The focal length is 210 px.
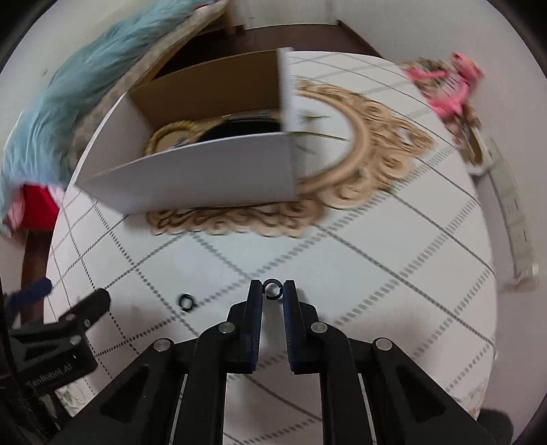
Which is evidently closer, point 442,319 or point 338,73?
point 442,319

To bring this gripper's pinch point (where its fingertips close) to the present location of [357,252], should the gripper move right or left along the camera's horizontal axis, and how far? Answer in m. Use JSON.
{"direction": "right", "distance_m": 0.058}

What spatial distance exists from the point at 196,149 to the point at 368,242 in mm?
125

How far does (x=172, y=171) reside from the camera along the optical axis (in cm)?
11.5

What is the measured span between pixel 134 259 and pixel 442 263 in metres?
0.26

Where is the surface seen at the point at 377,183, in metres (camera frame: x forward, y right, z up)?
(0.152, 0.085, 0.040)

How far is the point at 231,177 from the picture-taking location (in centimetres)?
12.5

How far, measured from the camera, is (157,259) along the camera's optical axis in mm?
155

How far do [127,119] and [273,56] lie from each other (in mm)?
162

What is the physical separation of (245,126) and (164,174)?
8.6 cm

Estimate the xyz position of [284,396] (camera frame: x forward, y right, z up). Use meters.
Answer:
(0.110, 0.009, -0.110)

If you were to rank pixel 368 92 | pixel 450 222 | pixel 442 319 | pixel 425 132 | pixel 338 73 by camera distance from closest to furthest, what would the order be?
pixel 442 319 < pixel 450 222 < pixel 425 132 < pixel 368 92 < pixel 338 73

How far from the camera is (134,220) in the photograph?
0.17 metres

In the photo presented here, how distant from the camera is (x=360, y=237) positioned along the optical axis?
0.14 metres

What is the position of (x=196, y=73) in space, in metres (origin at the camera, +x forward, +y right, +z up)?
(0.149, -0.072, 0.150)

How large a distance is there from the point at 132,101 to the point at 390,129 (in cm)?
27.7

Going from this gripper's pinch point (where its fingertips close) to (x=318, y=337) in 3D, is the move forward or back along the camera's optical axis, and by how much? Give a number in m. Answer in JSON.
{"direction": "back", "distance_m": 0.062}

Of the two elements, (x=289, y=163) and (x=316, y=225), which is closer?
(x=289, y=163)

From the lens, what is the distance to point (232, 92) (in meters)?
0.17

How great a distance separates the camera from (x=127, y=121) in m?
0.16

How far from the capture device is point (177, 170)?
4.52 inches

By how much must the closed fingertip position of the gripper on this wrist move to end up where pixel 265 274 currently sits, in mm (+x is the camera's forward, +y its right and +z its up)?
(11, -6, 8)

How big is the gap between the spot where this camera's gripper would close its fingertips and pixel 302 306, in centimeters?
4.1

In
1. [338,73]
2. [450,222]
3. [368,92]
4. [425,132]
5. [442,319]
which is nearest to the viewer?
[442,319]

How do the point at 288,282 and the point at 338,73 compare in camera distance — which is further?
the point at 338,73

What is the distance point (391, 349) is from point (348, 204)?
0.371 ft

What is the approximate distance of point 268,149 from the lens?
101 millimetres
